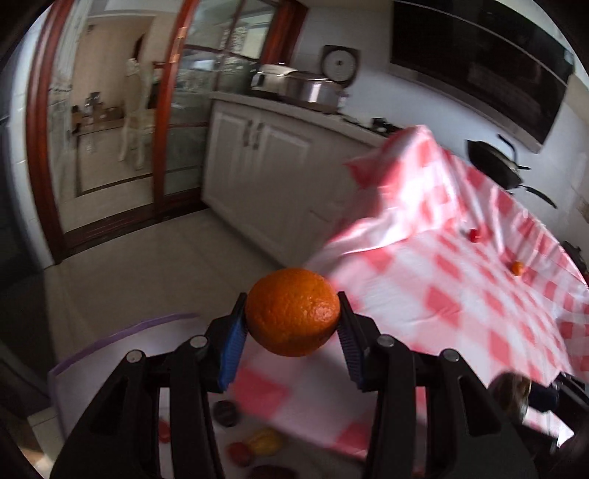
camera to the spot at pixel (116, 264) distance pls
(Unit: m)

roughly 0.879m

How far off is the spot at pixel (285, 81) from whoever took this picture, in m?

roughly 0.883m

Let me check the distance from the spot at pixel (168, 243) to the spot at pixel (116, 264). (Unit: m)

roughly 0.323m

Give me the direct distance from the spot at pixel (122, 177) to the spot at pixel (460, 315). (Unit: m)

roughly 2.263m

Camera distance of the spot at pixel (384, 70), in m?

roughly 0.911m

